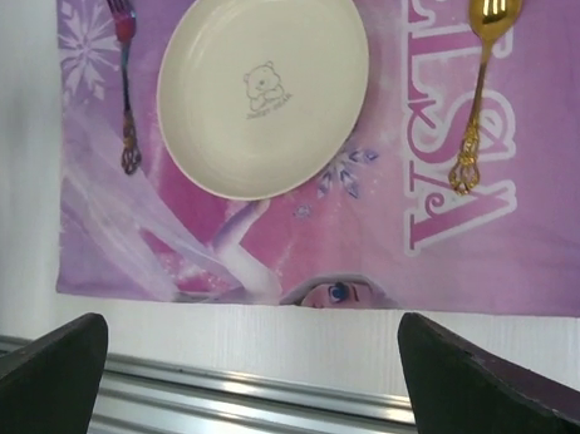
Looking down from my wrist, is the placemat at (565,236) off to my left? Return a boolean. False
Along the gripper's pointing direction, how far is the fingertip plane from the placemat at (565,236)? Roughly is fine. 14 centimeters
